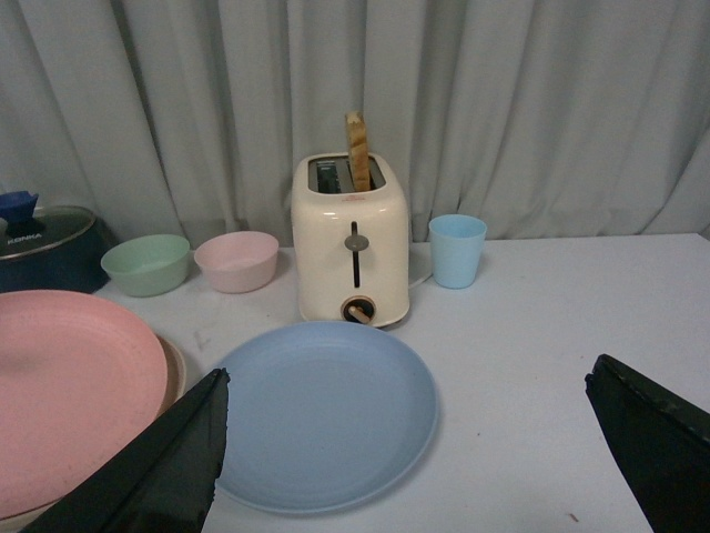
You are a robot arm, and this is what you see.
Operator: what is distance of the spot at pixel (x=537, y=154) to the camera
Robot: 644 mm.
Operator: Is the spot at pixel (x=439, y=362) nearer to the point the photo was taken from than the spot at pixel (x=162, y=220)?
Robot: Yes.
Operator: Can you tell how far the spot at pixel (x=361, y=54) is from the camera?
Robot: 568 mm.
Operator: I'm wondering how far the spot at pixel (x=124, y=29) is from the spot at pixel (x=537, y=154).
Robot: 575 mm.
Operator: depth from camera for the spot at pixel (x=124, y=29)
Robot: 539 mm.
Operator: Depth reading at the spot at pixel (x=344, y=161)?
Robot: 592 mm.
